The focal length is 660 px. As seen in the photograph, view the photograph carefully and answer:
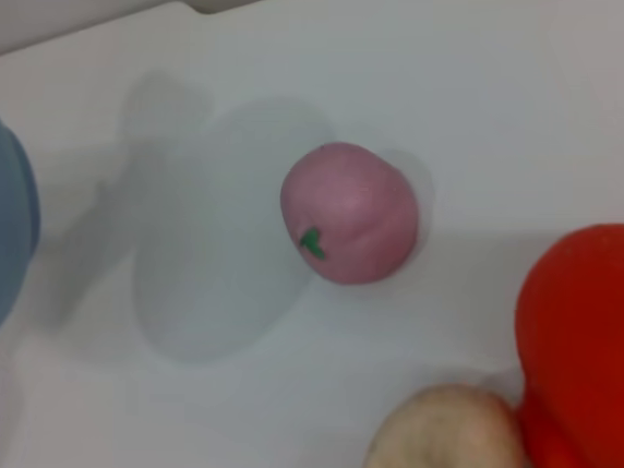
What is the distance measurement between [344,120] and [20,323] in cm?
27.7

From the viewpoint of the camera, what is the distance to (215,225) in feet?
1.251

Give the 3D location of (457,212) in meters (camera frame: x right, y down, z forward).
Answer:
(0.063, -0.009, 0.284)

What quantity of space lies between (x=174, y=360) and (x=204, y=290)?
4.0 cm

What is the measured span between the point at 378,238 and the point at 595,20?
0.434 feet

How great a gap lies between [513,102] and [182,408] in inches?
8.60

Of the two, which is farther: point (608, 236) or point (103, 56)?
point (103, 56)

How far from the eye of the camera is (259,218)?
36.0 cm

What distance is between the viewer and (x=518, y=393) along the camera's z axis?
0.239 meters

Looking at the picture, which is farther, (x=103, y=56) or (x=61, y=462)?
(x=103, y=56)

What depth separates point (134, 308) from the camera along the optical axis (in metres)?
0.396

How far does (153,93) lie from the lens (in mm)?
480

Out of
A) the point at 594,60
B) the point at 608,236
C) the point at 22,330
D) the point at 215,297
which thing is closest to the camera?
the point at 608,236

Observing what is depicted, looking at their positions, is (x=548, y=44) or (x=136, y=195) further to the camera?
(x=136, y=195)

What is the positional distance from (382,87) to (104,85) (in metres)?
0.280

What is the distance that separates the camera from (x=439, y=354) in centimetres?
26.4

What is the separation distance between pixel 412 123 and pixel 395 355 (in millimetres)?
113

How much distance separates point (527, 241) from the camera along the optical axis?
0.851 ft

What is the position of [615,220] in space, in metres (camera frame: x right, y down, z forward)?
(0.112, -0.005, 0.241)

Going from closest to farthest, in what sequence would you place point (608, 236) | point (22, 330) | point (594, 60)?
point (608, 236), point (594, 60), point (22, 330)

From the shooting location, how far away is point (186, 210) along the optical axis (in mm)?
404

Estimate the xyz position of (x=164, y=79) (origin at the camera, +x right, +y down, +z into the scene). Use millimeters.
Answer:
(-106, -112, 479)

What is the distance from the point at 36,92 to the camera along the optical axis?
60.3cm
